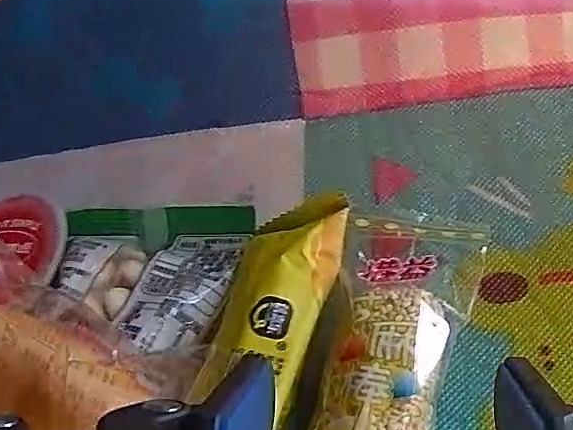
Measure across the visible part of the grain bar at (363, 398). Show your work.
Actual span ≈ 2.8 cm
Edge pixels: (321, 389), (434, 415)
Apparent span = √((434 - 321)² + (415 - 389)²) = 116 px
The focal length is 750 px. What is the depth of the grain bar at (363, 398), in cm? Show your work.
Depth = focal length · actual span / apparent span = 750 · 2.8 / 116 = 18.1 cm
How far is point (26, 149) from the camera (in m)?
0.272
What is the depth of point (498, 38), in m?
0.250
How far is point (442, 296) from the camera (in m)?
0.200
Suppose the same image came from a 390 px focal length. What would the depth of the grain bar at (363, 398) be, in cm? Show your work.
Depth = focal length · actual span / apparent span = 390 · 2.8 / 116 = 9.4 cm
